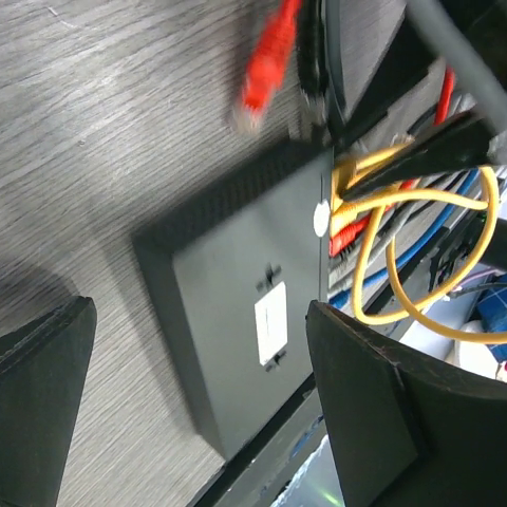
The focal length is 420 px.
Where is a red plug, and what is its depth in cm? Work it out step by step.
Pixel: (265, 73)
Edge pixels: (250, 59), (285, 70)
Span in pixels = √((285 − 250)² + (70 − 59)²) = 37 px
Physical span ≈ 1.4 cm
Depth = focal length × physical span ÷ span in pixels = 420 × 1.4 ÷ 37 = 15.9 cm
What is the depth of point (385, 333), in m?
0.457
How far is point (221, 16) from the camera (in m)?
0.148
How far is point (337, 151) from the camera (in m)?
0.211
